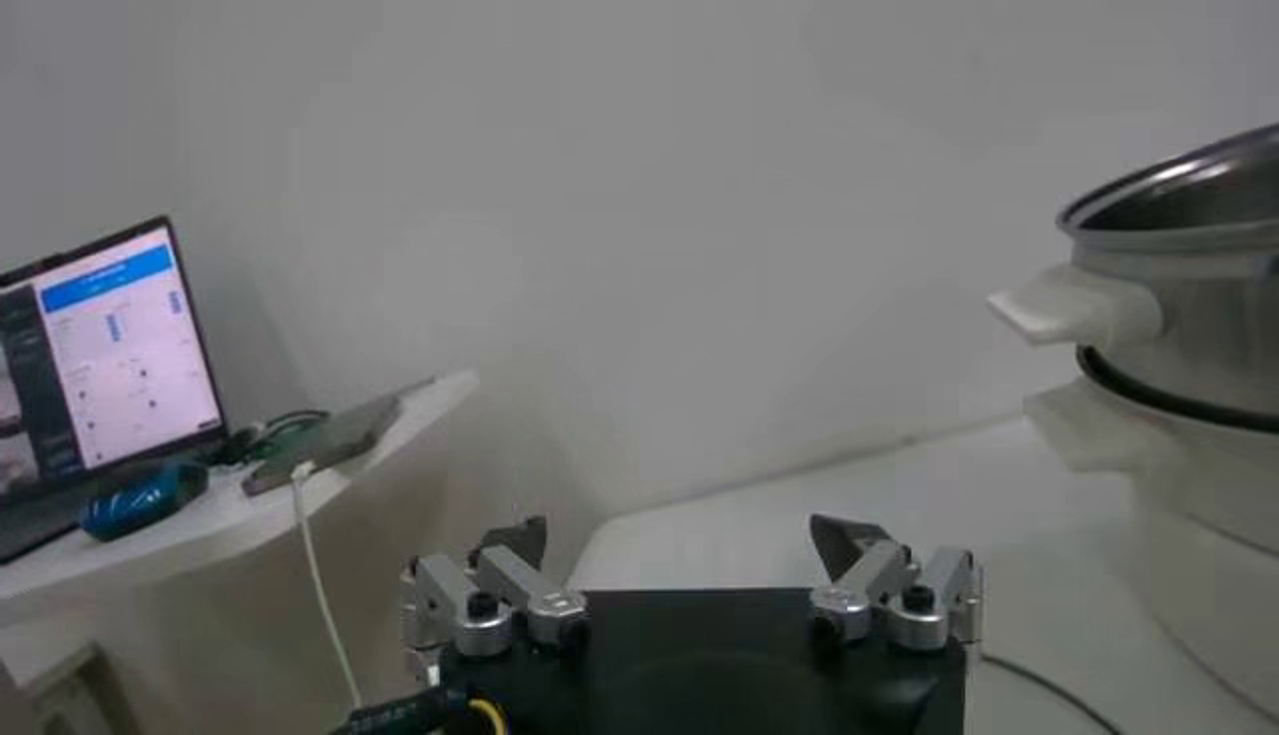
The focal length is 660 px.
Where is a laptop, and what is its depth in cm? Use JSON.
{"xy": [108, 388], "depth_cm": 70.8}
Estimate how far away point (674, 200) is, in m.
0.630
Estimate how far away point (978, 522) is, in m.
0.490
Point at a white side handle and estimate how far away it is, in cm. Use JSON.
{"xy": [1082, 306], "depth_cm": 26.8}
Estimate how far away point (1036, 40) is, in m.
0.539
